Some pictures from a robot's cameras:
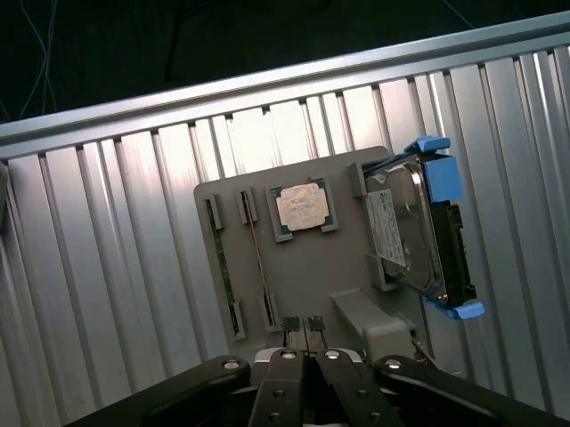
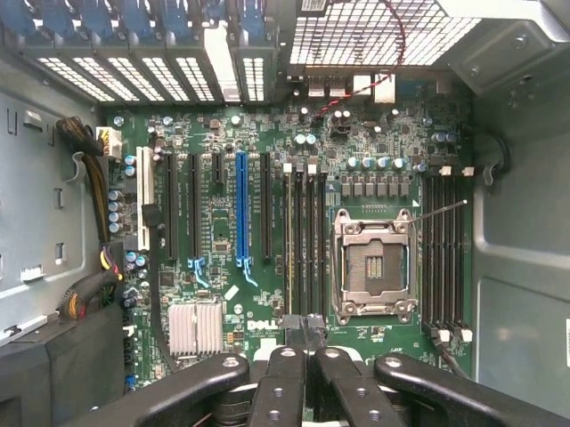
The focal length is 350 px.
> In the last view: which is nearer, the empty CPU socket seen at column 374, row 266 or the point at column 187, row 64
That's the point at column 187, row 64.
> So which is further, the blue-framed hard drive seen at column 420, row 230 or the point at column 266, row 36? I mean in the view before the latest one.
The point at column 266, row 36 is further.
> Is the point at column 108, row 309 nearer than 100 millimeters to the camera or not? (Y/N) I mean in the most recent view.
N.
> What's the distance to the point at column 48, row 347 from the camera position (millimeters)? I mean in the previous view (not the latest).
Roughly 365 millimeters.
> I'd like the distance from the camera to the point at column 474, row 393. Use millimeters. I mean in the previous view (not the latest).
It's 85 millimeters away.
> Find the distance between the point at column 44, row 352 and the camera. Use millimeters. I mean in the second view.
Approximately 190 millimeters.
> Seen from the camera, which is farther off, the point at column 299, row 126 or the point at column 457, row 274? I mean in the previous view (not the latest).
Probably the point at column 299, row 126.
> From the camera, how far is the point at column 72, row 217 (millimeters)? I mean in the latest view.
It's 264 millimeters away.
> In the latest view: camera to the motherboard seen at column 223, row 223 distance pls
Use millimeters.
311 millimeters or so.
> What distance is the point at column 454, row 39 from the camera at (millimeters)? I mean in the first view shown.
The point at column 454, row 39 sits about 374 millimeters away.
